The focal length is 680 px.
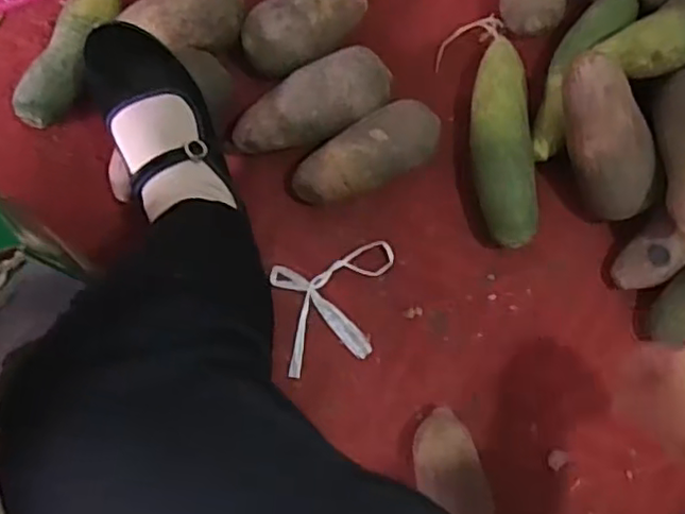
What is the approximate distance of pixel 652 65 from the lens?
2.057ft

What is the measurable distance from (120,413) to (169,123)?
39.5 centimetres

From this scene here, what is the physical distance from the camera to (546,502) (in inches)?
24.96

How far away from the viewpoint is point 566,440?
646 mm

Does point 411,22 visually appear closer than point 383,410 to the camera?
No

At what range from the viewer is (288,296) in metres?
0.67

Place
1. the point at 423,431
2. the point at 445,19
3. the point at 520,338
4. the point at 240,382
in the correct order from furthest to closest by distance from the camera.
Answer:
the point at 445,19 > the point at 520,338 > the point at 423,431 > the point at 240,382

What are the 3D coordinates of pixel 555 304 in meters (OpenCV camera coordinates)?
(0.214, 0.047, 0.679)

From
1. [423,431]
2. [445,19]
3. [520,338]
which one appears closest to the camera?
[423,431]

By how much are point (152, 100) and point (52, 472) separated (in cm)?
42.7

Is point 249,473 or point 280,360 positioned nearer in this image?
point 249,473

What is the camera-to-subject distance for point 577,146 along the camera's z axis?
634 mm

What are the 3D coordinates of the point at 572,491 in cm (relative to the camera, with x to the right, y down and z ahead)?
(21.7, 22.0, 63.5)

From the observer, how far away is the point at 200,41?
69.8 centimetres

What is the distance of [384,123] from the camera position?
0.66 metres

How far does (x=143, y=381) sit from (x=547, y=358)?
1.589 ft

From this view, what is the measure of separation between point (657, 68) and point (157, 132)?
0.47 metres

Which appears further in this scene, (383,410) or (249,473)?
(383,410)

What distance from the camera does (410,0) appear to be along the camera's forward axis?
0.74 metres

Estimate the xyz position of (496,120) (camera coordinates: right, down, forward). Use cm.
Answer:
(14.9, -13.2, 65.4)

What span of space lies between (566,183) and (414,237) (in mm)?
174

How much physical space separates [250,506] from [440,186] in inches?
17.66

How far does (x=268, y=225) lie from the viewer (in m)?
0.69
